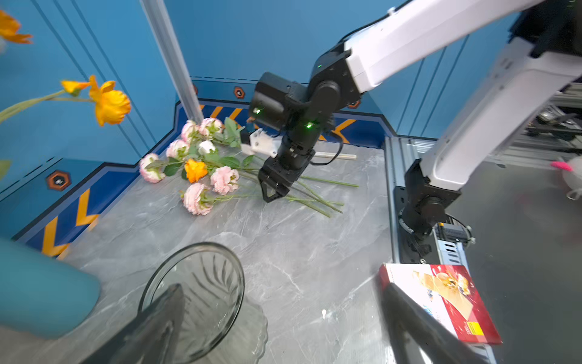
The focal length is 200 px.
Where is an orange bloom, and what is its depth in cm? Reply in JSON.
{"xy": [197, 171], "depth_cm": 57.5}
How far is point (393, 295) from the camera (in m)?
0.087
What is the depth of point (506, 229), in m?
0.445
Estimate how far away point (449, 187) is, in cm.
33.4
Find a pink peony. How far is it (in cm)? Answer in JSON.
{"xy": [225, 176], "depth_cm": 53.6}
